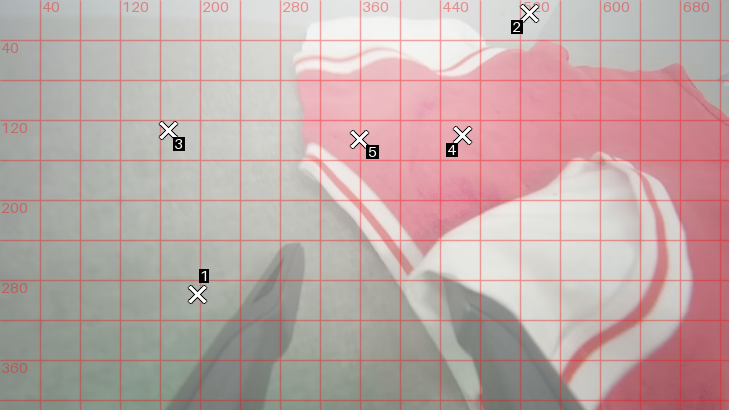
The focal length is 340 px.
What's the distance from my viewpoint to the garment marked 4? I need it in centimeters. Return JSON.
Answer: {"estimate_cm": 16.6}
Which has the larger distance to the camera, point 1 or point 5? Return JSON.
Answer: {"estimate": "point 5"}
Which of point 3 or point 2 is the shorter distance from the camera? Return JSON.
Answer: {"estimate": "point 3"}
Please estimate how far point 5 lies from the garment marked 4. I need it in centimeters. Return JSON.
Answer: {"estimate_cm": 5.4}
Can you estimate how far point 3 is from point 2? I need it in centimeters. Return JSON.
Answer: {"estimate_cm": 58.8}
